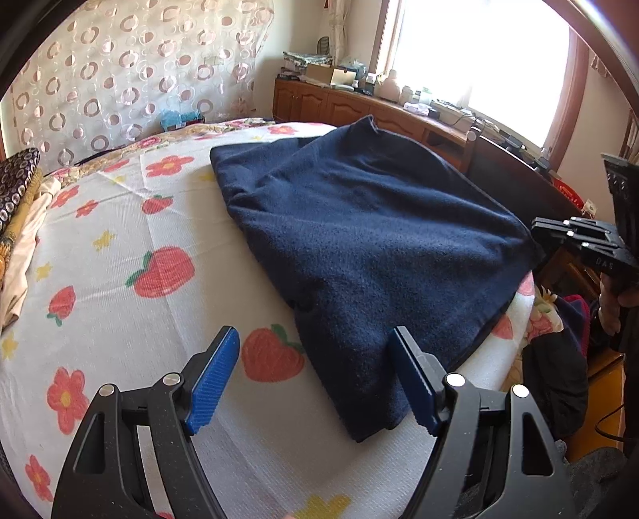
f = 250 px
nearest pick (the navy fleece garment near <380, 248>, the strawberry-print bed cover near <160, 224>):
navy fleece garment
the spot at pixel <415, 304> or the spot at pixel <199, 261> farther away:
spot at pixel <199, 261>
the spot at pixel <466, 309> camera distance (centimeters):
14.1
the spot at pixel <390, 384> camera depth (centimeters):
10.1
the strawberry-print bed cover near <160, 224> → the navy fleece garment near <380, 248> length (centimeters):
18.2
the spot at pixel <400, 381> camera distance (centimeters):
9.3
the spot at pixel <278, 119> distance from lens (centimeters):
195.2
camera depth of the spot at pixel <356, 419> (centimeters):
9.7
